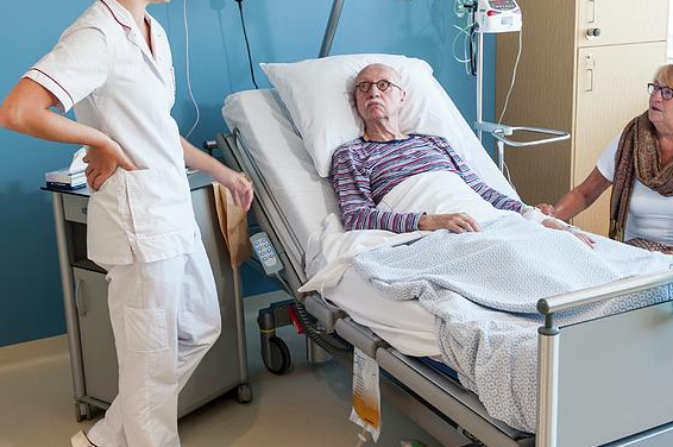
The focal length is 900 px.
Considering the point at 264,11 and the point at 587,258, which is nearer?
the point at 587,258

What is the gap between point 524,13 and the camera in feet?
12.6

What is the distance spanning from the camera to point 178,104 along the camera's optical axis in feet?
11.4

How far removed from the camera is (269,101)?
3.20 meters

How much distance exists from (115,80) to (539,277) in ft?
3.65

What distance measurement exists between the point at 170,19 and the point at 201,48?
16cm

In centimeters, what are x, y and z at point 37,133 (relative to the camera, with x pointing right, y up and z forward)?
(-65, 20, 201)

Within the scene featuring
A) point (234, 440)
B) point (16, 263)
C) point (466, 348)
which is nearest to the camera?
point (466, 348)

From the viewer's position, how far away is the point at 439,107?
3176 mm

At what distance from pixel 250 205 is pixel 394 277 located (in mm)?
652

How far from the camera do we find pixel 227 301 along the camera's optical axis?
2922mm

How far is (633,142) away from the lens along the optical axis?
287 centimetres

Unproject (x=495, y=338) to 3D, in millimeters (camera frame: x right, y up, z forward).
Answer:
(338, -244, 1896)

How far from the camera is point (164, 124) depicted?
227 cm

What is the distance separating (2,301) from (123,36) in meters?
1.54

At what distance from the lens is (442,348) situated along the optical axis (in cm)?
204

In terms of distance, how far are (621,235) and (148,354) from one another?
157 cm

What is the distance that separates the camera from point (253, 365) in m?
3.34

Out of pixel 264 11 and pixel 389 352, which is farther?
pixel 264 11

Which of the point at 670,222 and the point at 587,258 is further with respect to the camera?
the point at 670,222

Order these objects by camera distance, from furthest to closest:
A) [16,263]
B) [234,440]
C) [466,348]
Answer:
[16,263], [234,440], [466,348]

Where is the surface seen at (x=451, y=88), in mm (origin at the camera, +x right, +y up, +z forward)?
(522, 615, 4052)

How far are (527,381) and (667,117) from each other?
4.39 feet
